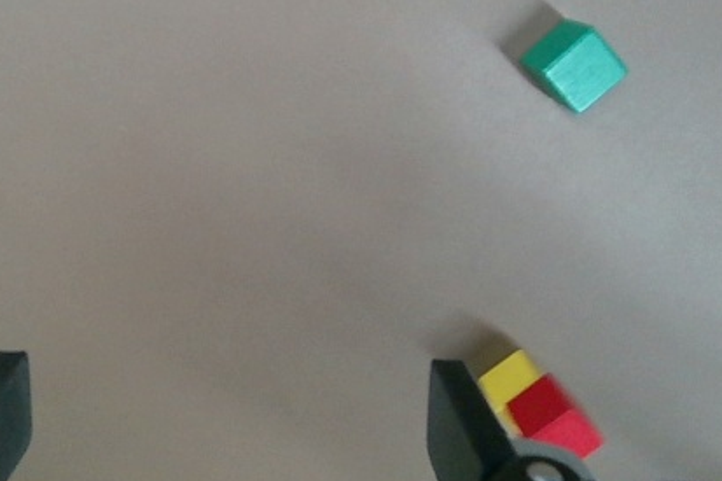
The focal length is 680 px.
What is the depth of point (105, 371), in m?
0.64
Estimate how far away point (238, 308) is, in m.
0.62
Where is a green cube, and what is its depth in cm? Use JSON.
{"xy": [576, 67], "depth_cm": 50.6}
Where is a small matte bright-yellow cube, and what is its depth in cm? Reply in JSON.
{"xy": [514, 373], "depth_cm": 62.5}
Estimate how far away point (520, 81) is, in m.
0.56
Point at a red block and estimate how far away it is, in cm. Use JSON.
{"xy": [544, 415], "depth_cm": 56.3}
